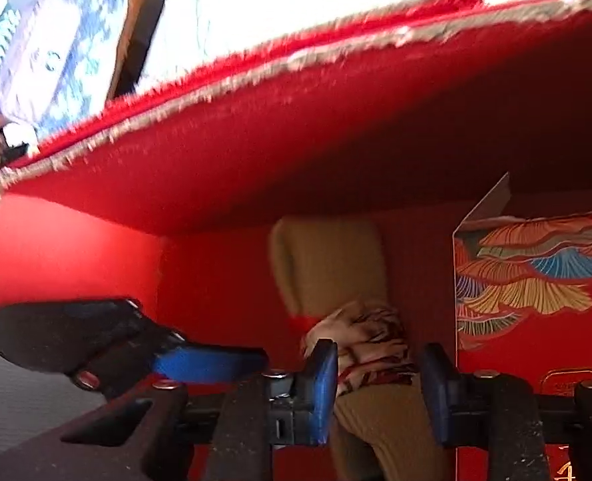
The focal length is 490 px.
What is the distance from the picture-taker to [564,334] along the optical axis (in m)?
0.150

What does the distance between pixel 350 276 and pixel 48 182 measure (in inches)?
6.16

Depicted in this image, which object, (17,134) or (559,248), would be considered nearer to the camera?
(559,248)

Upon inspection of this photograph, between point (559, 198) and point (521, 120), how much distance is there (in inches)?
2.61

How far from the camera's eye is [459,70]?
4.74 inches

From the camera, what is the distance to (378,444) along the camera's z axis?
0.599ft

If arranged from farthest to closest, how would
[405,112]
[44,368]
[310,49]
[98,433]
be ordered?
[44,368] > [405,112] > [310,49] > [98,433]

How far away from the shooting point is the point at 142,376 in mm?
204

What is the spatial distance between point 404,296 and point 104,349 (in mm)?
136

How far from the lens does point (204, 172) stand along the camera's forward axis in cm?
20.6

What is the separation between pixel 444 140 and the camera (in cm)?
16.1

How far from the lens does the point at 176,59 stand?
0.380 meters

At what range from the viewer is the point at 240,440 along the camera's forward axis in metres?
0.073

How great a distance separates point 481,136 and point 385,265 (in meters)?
0.092

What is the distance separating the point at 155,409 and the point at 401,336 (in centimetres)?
14.7

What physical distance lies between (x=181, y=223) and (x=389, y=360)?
15.1 cm

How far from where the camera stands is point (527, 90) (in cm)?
12.4

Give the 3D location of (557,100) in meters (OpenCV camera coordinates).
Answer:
(0.075, -0.041, 0.127)

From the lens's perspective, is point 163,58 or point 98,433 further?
point 163,58

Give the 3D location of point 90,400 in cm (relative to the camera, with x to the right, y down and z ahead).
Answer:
(-8.0, 6.0, 17.1)

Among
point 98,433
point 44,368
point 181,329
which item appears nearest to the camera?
point 98,433

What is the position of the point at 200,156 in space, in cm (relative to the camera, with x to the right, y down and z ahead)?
(-3.8, -3.2, 19.0)

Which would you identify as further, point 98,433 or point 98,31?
point 98,31
